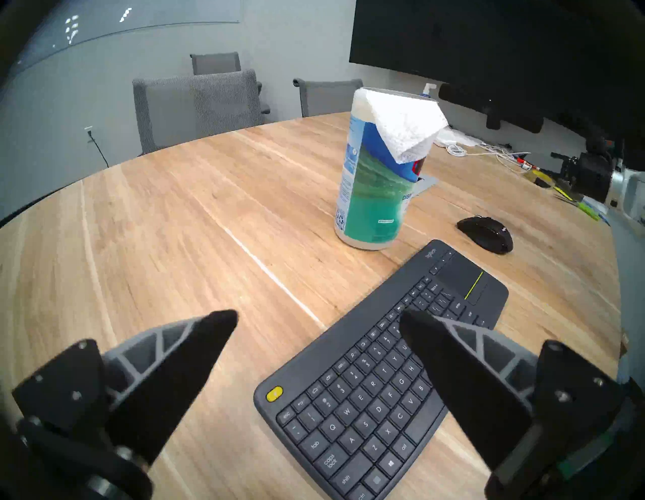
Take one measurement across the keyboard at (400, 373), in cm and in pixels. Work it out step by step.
Real span ≈ 13.8 cm
Opposite edges: (349, 311), (440, 421)
Span in pixels = sqrt((440 - 349)^2 + (421 - 311)^2) = 143 px
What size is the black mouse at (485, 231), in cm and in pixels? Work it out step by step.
Real span ≈ 10.1 cm
Opposite edges: (463, 219), (513, 246)
Span in pixels = sqrt((513 - 463)^2 + (246 - 219)^2) = 57 px
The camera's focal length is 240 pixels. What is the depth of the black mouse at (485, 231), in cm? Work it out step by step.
Distance from the camera = focal length * real span / span in pixels = 240 * 10.1 / 57 = 42.5 cm
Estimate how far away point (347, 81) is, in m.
1.14
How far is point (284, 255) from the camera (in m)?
0.36
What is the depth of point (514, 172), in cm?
77.8
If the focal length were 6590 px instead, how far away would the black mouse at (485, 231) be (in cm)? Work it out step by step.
Distance from the camera = focal length * real span / span in pixels = 6590 * 10.1 / 57 = 1167.7 cm
